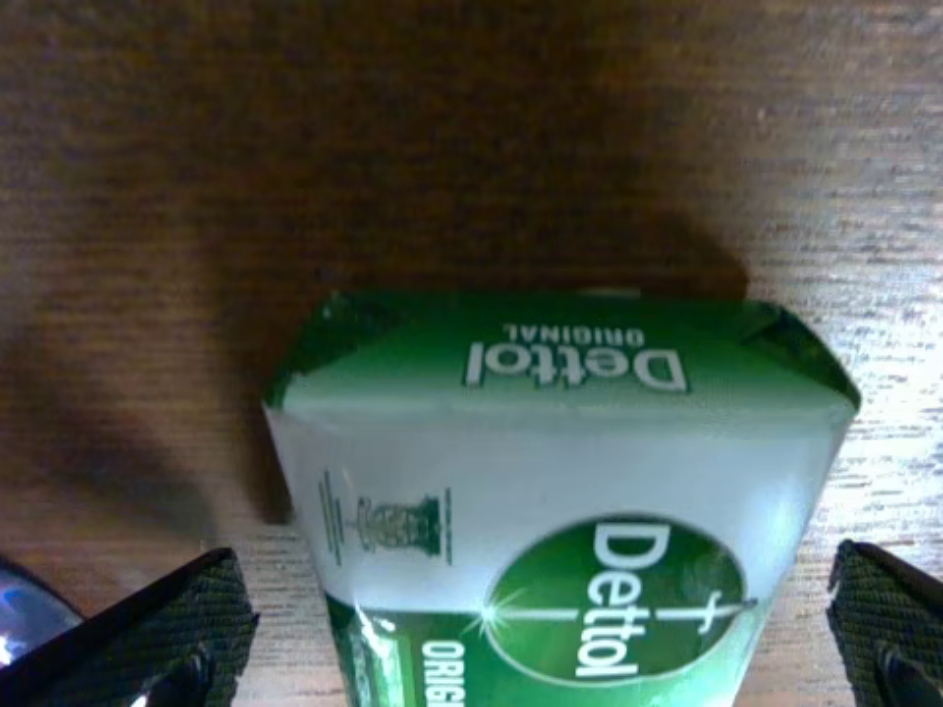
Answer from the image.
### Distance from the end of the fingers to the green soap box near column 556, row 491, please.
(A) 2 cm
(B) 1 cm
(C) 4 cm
C

